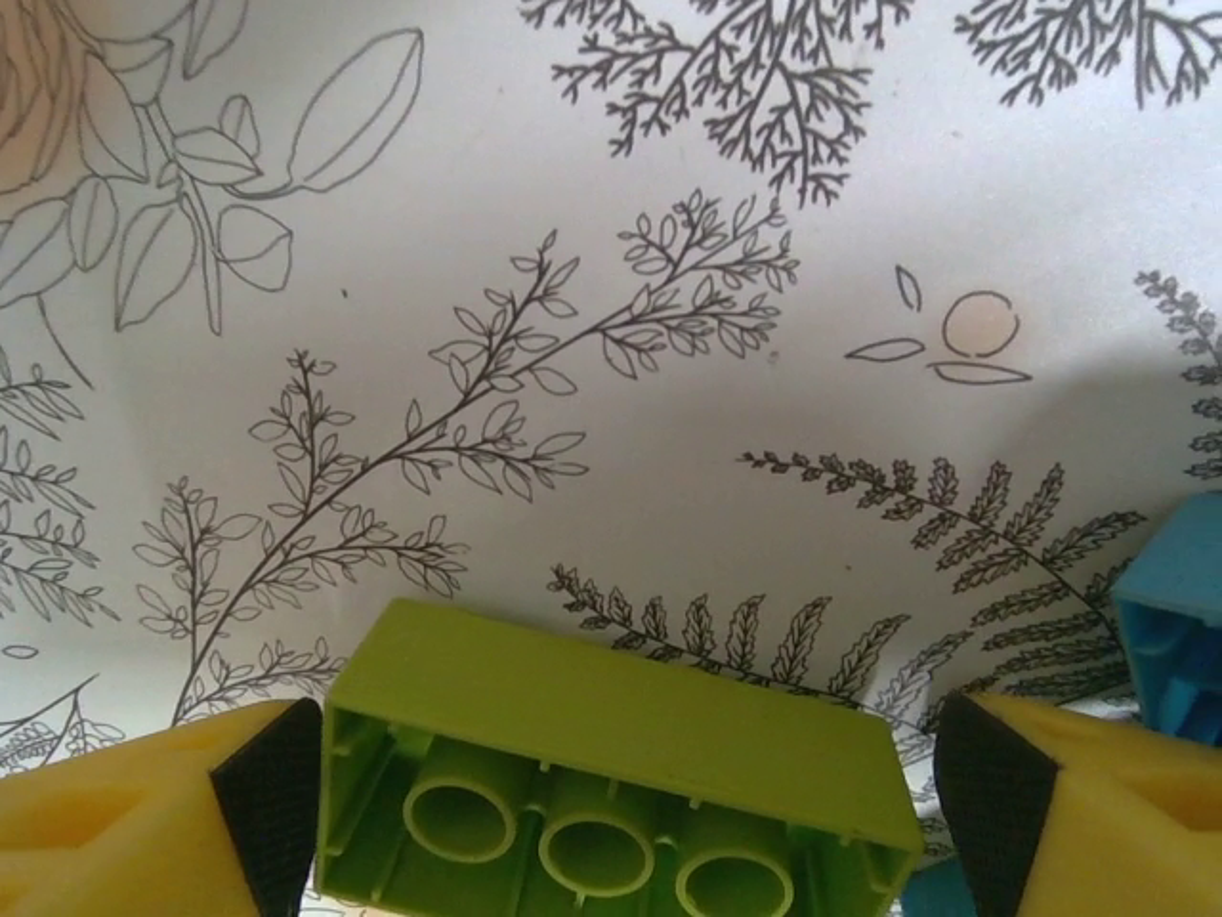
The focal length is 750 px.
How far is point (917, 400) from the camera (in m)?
0.08
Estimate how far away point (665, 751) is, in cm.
8.0
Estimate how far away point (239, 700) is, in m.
0.11
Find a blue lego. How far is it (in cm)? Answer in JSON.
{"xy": [1175, 623], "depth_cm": 7.4}
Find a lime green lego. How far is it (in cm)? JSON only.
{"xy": [611, 736], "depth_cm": 8.1}
